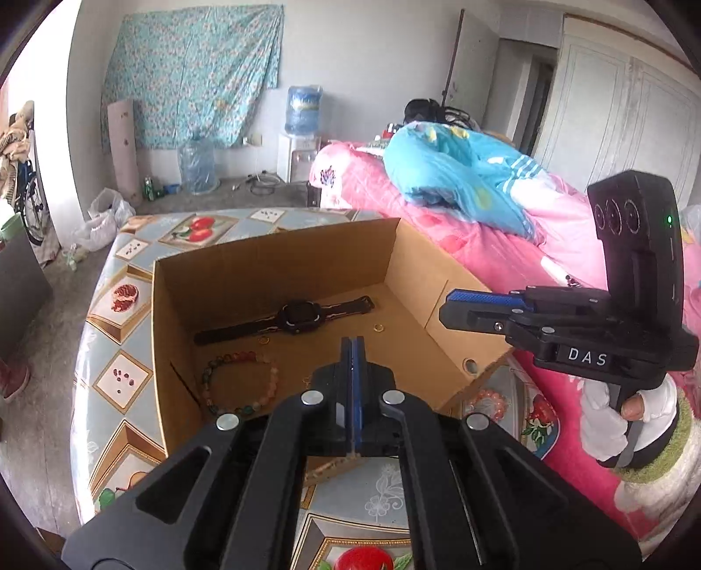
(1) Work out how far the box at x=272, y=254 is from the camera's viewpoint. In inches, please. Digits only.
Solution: 11.1
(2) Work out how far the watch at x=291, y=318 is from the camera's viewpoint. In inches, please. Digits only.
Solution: 12.3
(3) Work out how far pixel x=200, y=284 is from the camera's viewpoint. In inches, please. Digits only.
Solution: 10.0
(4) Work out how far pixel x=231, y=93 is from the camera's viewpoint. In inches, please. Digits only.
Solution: 56.7
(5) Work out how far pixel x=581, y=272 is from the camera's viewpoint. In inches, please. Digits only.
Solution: 17.1
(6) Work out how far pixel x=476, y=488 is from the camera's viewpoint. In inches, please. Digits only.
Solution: 1.9
